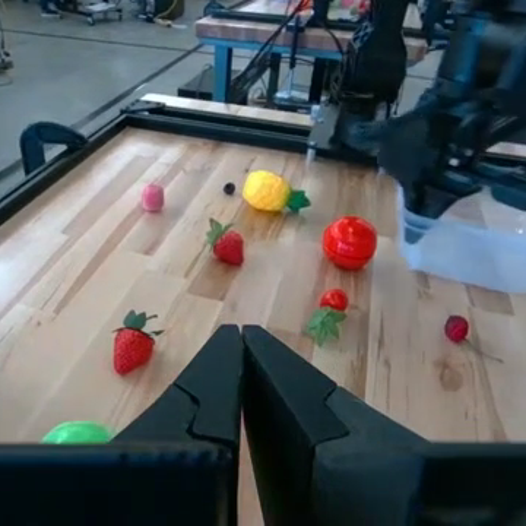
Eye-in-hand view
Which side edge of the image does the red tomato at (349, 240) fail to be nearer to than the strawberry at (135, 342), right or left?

left

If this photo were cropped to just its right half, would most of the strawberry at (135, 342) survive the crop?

no

